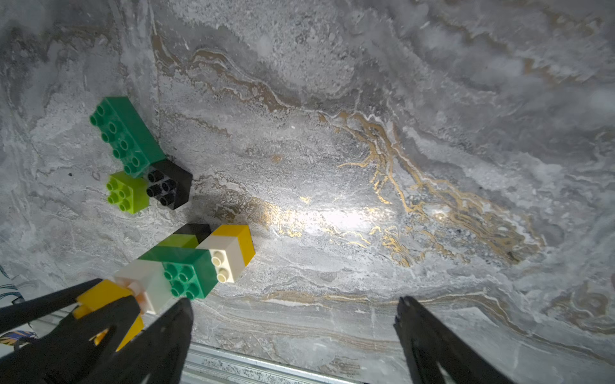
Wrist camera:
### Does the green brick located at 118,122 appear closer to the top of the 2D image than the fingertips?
Yep.

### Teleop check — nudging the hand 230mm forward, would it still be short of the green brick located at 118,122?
nope

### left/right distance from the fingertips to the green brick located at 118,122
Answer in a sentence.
Measured left/right from the fingertips, the green brick located at 118,122 sits 162mm left.

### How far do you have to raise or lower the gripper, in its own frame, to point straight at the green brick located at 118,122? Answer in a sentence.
For the arm to point straight at the green brick located at 118,122, its up/down shift in gripper coordinates is 51mm up.

